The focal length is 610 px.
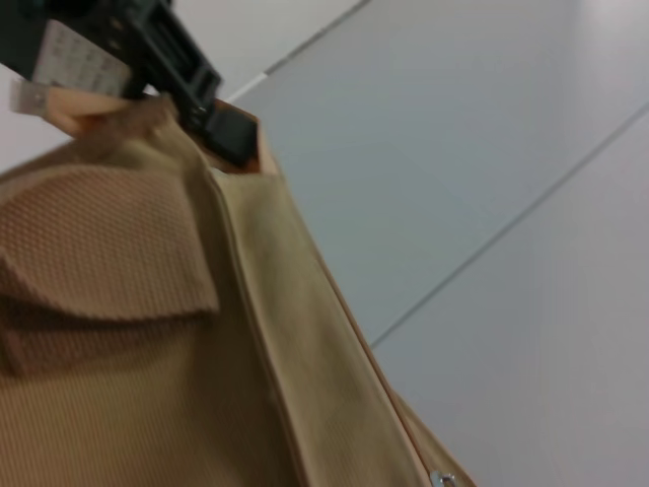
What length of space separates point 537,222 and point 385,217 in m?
0.130

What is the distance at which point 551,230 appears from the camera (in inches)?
19.53

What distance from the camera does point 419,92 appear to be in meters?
0.628

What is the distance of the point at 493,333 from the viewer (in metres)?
0.464

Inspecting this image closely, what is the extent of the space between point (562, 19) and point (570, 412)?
1.296 feet

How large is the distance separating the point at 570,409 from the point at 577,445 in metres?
0.024

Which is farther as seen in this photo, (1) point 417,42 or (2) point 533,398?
(1) point 417,42

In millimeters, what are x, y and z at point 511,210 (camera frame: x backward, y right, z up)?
(-518, 151, 29)

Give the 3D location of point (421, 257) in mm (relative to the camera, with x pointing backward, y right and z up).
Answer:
(-521, 76, -10)

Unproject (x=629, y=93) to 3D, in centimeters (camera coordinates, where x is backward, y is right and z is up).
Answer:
(-54.1, 26.0, 13.2)

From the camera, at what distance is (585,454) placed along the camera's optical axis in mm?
401

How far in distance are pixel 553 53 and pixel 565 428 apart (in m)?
0.362

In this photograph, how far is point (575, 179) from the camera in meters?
0.514

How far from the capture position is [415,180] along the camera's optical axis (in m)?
0.570

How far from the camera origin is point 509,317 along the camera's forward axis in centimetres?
46.7

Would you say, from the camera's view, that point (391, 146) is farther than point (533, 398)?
Yes

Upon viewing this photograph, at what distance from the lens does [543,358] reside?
0.442 metres

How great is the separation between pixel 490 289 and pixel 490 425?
107 mm

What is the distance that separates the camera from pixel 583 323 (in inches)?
17.61

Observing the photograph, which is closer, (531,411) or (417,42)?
(531,411)

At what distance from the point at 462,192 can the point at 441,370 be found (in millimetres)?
169
